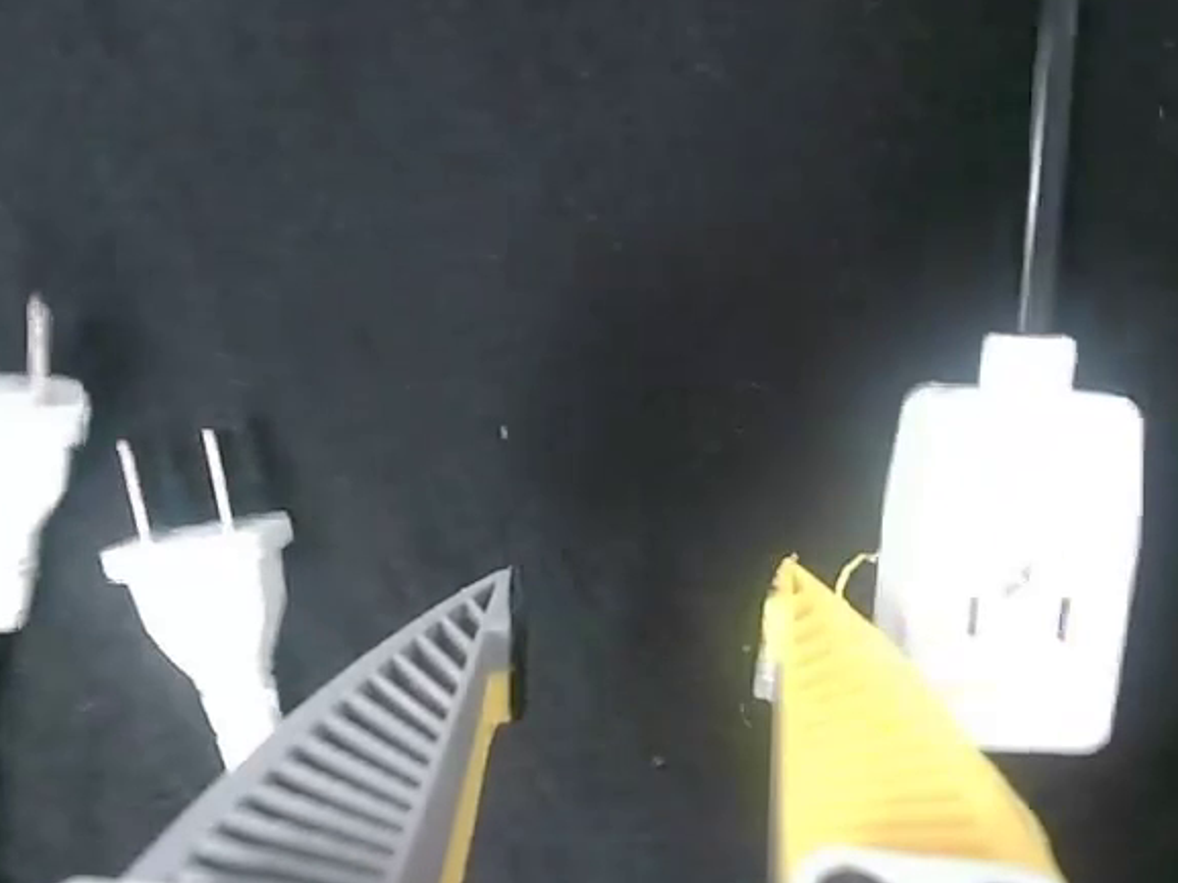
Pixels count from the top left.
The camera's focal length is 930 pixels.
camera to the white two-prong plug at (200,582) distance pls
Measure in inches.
5.3
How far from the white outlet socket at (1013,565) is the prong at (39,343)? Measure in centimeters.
14.0
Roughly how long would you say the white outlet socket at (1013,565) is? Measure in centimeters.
5.6
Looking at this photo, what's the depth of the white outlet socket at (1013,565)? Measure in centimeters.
12.3
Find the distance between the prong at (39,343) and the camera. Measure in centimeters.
13.5
